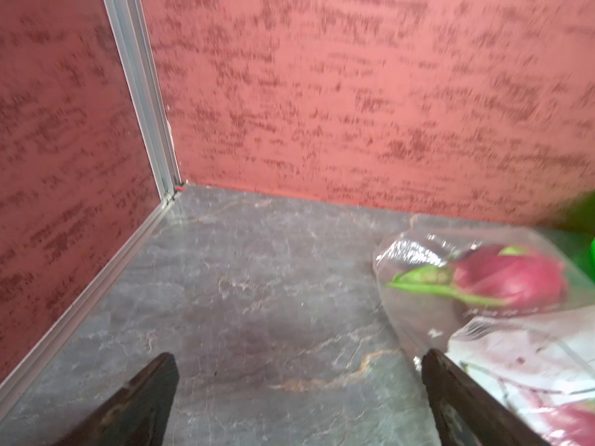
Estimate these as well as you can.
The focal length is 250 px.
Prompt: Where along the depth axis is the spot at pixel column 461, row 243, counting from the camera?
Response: About 30.1 cm.

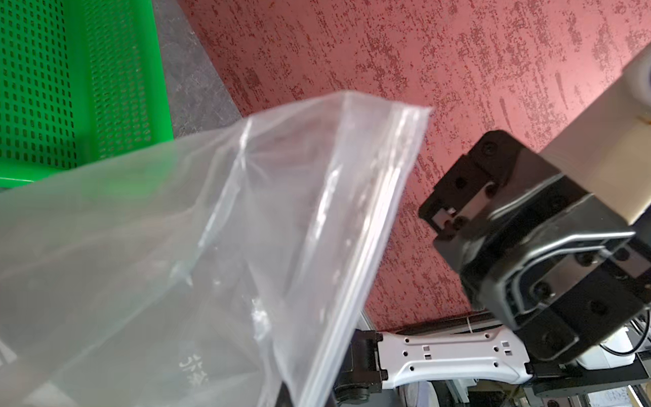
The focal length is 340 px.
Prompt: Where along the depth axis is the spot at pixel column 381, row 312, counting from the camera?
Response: About 88.6 cm.

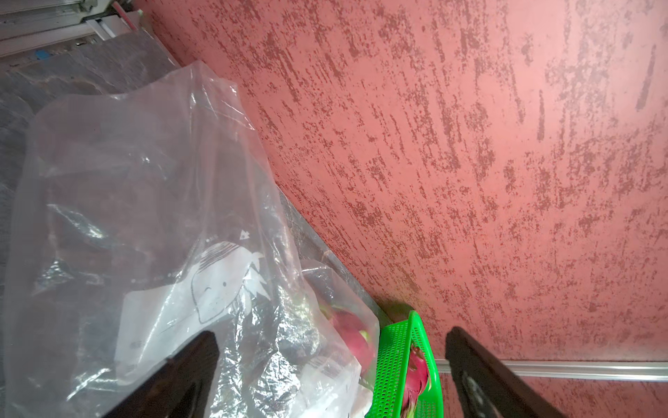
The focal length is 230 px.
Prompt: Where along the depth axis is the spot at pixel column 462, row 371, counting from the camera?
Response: About 8.4 cm.

